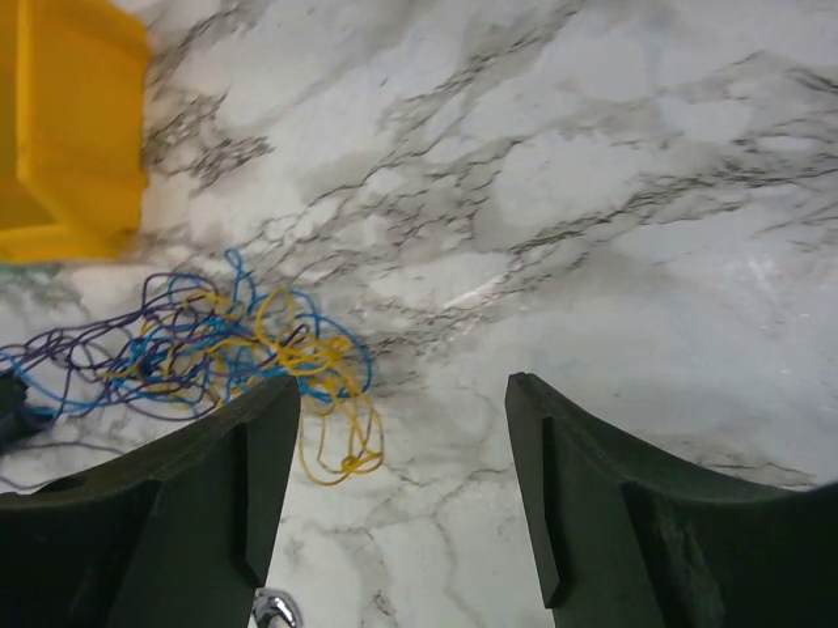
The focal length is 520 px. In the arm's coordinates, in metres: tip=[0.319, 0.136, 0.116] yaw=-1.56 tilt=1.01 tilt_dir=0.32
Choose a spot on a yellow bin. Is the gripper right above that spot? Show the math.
Yellow bin: pixel (73, 55)
Spot straight below the gripper: (507, 371)
Offset right in the image ≈ -0.248 m
Offset up in the image ≈ 0.193 m
Image right, in the arm's axes = (cos(yaw), sin(yaw)) = (cos(-1.56), sin(-1.56)) = (0.011, -1.000)
Image up, in the arm's axes = (-sin(yaw), cos(yaw)) = (1.000, 0.011)
Move = offset right × image right + offset up × image up = -0.248 × (0.011, -1.000) + 0.193 × (1.000, 0.011) = (0.190, 0.250) m
Goal = tip + move = (0.319, 0.136) + (0.190, 0.250) = (0.509, 0.386) m
Length of the move = √(0.190² + 0.250²) = 0.314 m
Lined up (within 0.02 m)? 0.314 ≥ 0.02, so no
